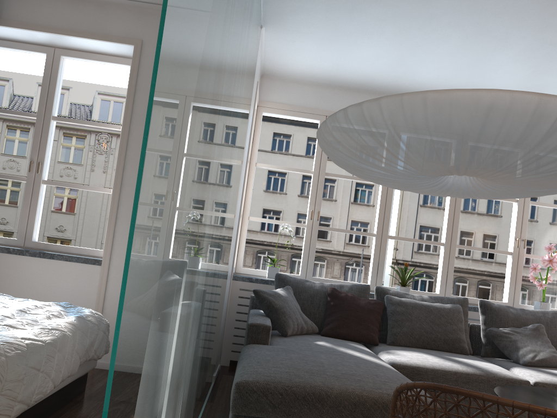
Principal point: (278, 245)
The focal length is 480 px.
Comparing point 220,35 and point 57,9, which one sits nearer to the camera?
point 220,35

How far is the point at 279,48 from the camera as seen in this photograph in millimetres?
4114

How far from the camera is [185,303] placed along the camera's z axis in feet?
5.22

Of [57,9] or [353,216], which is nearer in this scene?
[57,9]

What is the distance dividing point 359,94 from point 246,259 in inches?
2273

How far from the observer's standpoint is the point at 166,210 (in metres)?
1.09

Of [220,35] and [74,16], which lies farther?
[74,16]

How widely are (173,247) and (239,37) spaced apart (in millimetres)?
1355

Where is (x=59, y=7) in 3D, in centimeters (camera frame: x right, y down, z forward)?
(-170, -184, 373)

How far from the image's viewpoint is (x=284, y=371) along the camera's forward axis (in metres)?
2.33

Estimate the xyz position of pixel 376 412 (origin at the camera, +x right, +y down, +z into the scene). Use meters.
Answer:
(0.44, 0.74, 2.14)

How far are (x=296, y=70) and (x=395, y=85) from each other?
96 centimetres

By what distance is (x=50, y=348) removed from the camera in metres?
2.07

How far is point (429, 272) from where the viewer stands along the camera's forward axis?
172 feet

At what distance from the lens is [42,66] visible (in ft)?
99.8

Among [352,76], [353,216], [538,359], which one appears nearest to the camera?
[538,359]

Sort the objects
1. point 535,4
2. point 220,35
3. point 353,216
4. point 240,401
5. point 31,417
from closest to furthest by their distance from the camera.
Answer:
point 220,35 < point 240,401 < point 31,417 < point 535,4 < point 353,216

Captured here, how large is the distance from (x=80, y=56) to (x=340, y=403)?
11.4 feet

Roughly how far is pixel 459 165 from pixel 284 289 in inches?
81.6

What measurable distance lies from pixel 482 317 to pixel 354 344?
51.4 inches

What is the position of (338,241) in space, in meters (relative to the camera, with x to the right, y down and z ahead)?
(7.38, -0.47, 59.10)

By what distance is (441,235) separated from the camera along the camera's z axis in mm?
52500

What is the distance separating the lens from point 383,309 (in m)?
4.03
